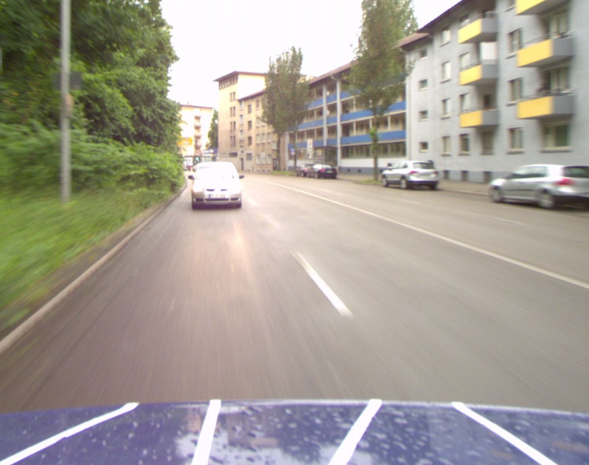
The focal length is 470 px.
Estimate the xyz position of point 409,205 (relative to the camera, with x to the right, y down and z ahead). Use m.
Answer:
(4.46, -1.22, 20.14)

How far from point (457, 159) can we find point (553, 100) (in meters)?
11.5

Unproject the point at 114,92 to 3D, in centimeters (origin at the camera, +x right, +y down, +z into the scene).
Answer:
(-757, -584, 1840)

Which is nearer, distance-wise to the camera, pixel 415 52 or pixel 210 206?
pixel 210 206

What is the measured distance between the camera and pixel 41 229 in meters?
6.64

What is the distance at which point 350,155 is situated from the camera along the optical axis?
187 ft

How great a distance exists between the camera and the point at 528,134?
27261 millimetres

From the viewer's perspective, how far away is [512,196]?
60.6 ft

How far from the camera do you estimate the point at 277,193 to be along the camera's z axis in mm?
26637

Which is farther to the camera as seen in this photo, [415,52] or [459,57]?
[415,52]

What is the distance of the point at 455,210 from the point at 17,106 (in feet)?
49.6

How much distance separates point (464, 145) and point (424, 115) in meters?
8.92

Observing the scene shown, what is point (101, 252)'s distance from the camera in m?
8.04

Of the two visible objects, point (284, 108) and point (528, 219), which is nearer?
point (528, 219)

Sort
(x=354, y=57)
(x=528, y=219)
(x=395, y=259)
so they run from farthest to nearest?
1. (x=354, y=57)
2. (x=528, y=219)
3. (x=395, y=259)

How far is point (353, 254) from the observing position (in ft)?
30.7

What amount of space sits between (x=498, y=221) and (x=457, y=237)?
4.08m

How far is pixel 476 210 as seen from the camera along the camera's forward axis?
61.0ft

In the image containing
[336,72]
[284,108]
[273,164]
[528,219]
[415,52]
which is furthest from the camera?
[273,164]

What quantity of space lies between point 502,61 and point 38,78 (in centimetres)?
2614

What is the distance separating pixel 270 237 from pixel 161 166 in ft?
23.9

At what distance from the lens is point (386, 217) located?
15390 mm

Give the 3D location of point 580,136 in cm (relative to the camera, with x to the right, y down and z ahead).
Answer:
(1274, -456, 2359)
